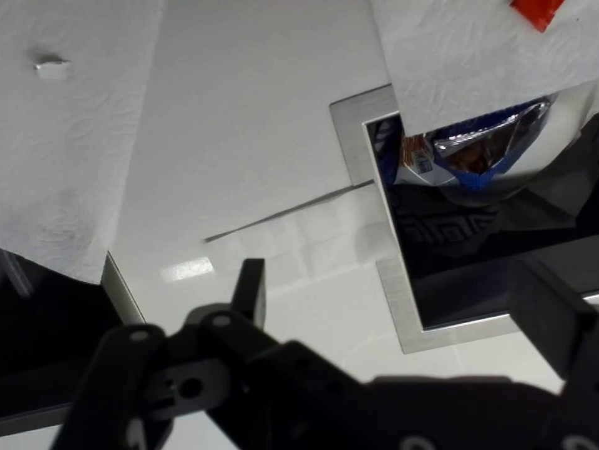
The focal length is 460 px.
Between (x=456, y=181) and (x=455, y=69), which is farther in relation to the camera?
(x=456, y=181)

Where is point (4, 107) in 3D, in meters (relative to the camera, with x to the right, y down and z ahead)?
(-0.192, -0.076, 0.299)

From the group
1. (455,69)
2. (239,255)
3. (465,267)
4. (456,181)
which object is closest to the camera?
(455,69)

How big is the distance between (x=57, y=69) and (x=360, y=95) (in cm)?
18.8

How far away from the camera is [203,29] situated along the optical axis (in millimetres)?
269

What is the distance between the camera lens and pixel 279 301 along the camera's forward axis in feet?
1.091

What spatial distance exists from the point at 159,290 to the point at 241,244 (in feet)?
0.250

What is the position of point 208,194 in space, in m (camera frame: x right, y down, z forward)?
(-0.061, -0.020, 0.307)

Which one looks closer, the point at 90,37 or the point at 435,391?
the point at 435,391

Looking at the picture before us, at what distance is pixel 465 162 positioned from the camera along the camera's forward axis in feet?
1.445

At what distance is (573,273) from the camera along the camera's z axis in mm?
334

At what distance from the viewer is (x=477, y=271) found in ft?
1.237

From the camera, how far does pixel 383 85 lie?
269 millimetres

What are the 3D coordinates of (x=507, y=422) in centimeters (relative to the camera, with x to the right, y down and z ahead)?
(3.8, 3.6, 8.4)

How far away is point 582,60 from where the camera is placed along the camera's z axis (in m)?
0.249

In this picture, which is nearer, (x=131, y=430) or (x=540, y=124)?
(x=131, y=430)

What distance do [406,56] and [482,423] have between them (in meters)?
0.221

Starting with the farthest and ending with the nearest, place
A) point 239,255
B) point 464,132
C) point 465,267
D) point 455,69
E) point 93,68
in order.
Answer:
1. point 464,132
2. point 465,267
3. point 239,255
4. point 93,68
5. point 455,69

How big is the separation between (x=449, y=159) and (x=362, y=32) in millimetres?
206

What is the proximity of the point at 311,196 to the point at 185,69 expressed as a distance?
110 mm

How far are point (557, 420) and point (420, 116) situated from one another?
0.722ft

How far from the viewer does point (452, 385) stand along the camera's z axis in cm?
9.5

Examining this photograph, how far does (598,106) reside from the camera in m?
0.413
